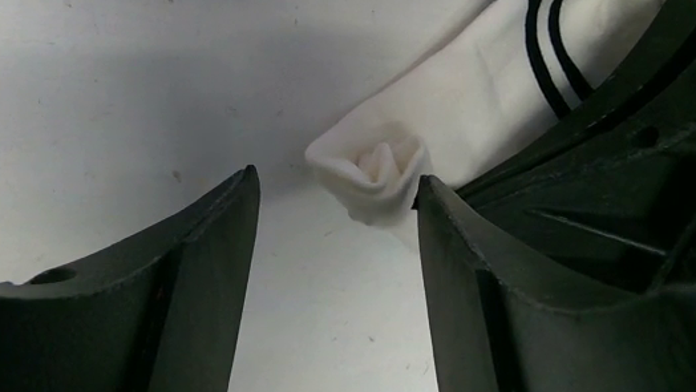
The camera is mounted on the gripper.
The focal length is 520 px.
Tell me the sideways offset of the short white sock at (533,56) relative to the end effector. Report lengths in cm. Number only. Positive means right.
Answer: 7.0
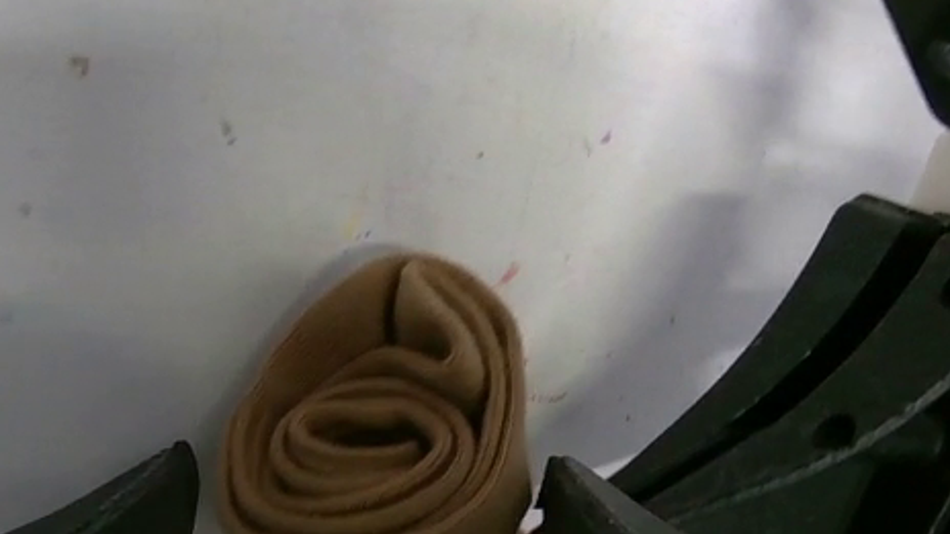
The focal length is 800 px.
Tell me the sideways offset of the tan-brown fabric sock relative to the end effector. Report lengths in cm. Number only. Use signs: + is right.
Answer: 0.2
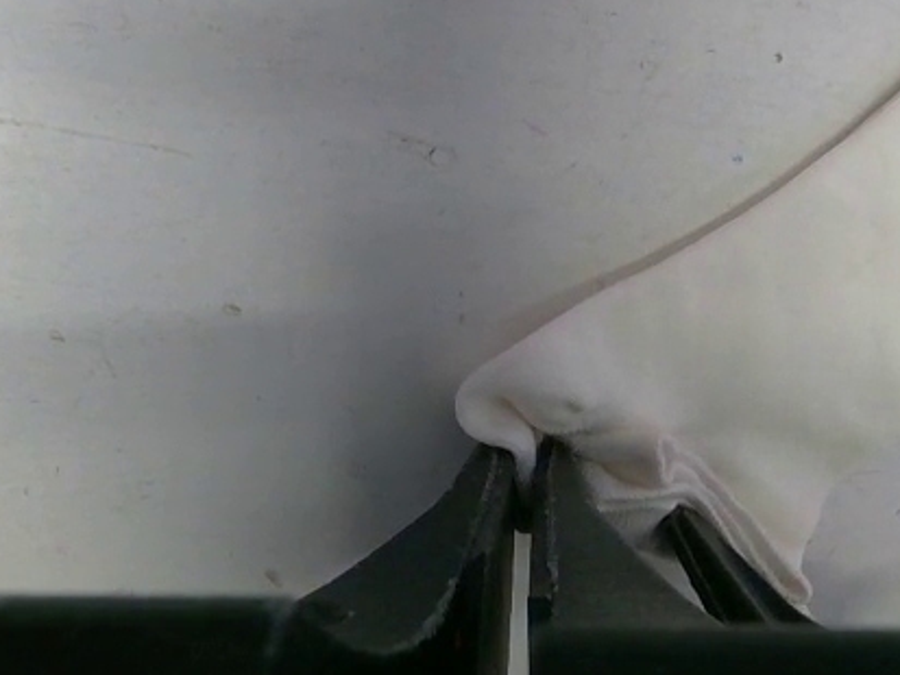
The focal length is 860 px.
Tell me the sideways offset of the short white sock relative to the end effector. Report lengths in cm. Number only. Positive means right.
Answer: 3.7
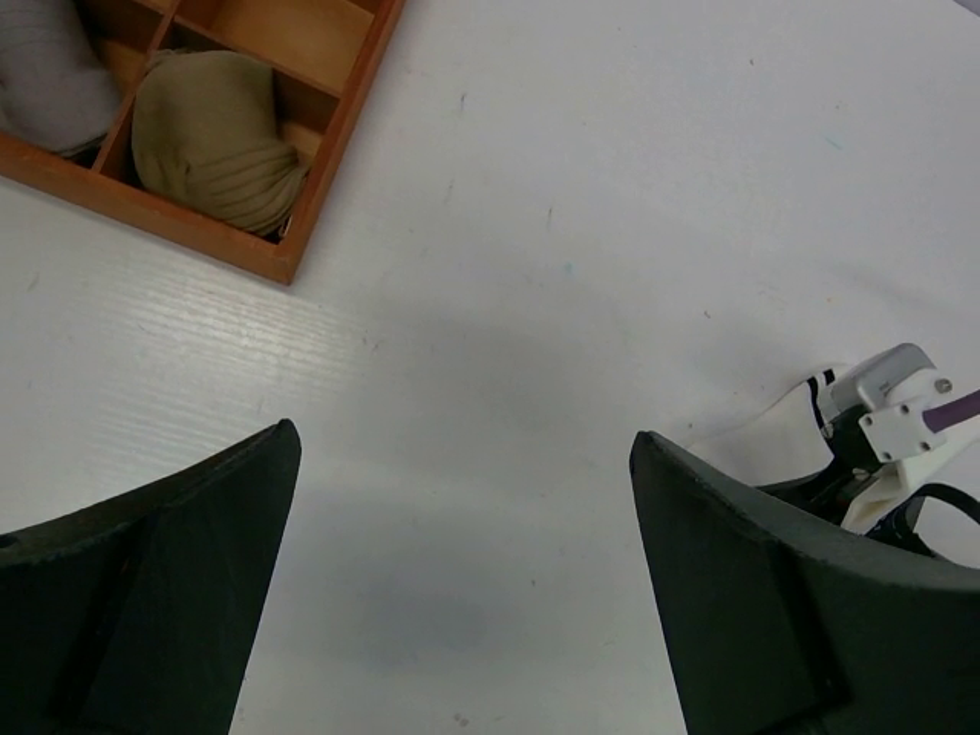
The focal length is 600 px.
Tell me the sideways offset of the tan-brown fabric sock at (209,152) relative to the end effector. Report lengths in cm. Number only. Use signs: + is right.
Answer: -12.1
